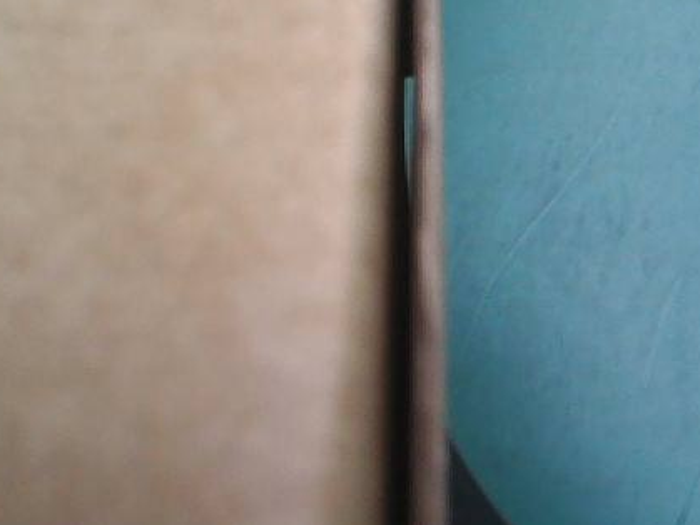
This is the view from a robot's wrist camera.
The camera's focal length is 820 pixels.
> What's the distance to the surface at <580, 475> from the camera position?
22.3 cm
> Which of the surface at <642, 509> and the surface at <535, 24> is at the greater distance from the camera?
the surface at <535, 24>
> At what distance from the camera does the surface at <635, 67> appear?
24.9 cm
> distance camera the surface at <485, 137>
25.4 cm
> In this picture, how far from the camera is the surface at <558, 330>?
23.4 cm
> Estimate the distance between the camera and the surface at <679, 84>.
24.5 cm
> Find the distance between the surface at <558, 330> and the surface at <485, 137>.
6.4 cm
